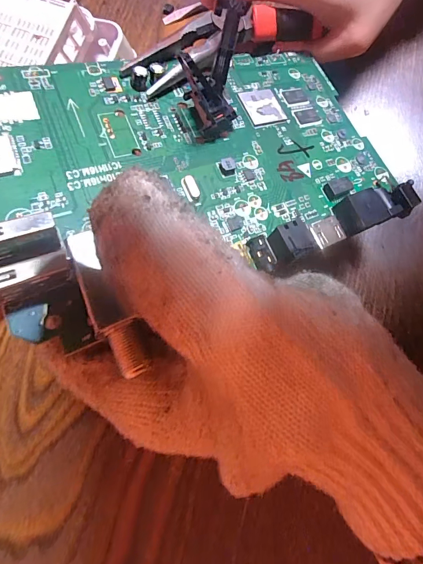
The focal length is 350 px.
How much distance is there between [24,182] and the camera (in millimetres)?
121

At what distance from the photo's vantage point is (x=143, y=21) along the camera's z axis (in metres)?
0.233

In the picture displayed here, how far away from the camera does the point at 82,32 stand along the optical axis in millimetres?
201

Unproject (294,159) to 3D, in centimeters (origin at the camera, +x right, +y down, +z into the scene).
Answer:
(3.8, -5.7, 14.8)

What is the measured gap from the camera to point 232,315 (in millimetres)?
99

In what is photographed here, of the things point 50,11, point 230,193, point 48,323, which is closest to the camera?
point 48,323

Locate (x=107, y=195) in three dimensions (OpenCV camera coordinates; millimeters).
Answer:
(-27, -25, 97)

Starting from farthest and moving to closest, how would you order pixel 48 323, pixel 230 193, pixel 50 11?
1. pixel 50 11
2. pixel 230 193
3. pixel 48 323

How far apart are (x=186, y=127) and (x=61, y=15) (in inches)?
5.93

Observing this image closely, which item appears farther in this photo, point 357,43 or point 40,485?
point 40,485

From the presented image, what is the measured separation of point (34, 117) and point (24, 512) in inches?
7.69

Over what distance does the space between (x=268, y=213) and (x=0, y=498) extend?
0.200m

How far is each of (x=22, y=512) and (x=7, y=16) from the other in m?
0.277

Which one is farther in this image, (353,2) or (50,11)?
(50,11)

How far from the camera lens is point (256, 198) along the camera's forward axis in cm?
13.8

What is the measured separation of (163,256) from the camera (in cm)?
9.6

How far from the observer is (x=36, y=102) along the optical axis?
128 millimetres

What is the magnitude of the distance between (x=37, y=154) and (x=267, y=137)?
89mm

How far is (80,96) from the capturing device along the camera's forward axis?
0.133 meters

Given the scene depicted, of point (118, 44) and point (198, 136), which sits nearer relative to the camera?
point (198, 136)

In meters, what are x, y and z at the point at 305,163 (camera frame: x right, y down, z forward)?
(0.044, -0.056, 0.149)

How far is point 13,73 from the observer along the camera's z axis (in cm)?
12.9
